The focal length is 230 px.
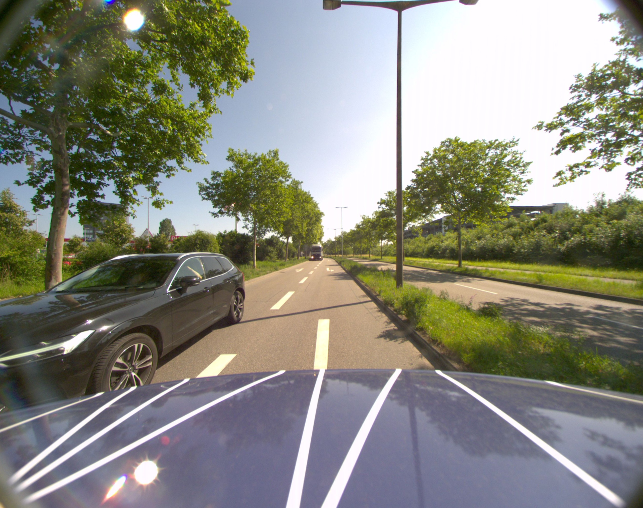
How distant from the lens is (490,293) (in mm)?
9681

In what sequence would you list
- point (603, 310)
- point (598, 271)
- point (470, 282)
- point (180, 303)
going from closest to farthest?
point (180, 303) < point (603, 310) < point (470, 282) < point (598, 271)

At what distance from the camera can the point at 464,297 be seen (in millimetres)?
8614

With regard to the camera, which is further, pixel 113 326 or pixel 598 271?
pixel 598 271

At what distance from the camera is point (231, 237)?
33.0 metres

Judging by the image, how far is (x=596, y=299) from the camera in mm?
7983

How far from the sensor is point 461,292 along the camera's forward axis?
32.4 ft

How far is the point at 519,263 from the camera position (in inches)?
992

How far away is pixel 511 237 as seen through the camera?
92.8 ft

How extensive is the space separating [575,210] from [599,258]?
1330 centimetres

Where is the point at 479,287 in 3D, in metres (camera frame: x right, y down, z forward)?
(7.63, 1.53, 11.00)

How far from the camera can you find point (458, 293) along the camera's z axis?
9.73 metres

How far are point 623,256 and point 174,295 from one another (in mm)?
27985

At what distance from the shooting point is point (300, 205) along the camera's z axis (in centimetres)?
3528

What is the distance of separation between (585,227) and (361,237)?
1771 inches

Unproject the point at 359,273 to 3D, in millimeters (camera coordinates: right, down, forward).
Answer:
(2335, 1076, 14315)

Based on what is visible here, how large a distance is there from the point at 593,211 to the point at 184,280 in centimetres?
3666

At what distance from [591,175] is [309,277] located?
1479 centimetres

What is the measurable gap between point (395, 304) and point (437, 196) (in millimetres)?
15636

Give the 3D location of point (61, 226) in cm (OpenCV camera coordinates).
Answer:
(-620, -70, 536)

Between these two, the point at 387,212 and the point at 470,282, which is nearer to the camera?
the point at 470,282

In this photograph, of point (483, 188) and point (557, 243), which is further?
point (557, 243)

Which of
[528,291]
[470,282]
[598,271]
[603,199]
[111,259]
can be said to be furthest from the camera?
[603,199]
